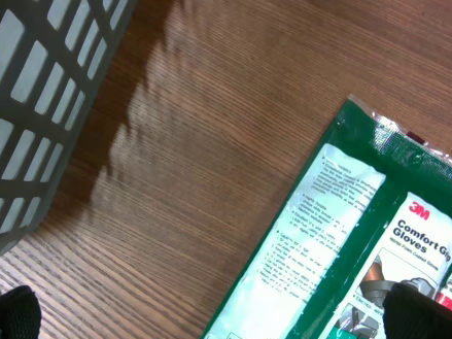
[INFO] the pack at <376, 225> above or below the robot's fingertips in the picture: Above.
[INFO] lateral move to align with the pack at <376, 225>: Right by 119 millimeters.
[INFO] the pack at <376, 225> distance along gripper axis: 136 millimeters.
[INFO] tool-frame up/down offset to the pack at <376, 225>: Down by 61 millimeters.
